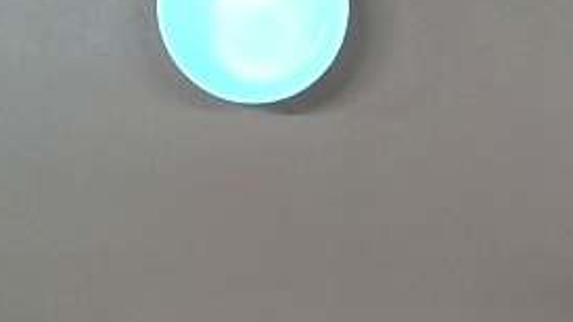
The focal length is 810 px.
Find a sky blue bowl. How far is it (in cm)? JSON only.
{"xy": [249, 1], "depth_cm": 53.9}
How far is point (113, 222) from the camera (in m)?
0.568
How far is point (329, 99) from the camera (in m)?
0.554
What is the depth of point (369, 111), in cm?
55.4
